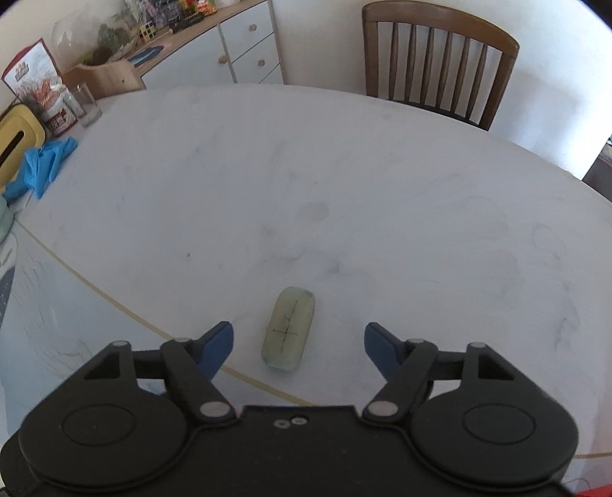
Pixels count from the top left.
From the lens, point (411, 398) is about 6.1 centimeters away.
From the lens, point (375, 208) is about 21.2 centimeters away.
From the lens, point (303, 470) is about 4.0 centimeters away.
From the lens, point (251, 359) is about 17.2 centimeters away.
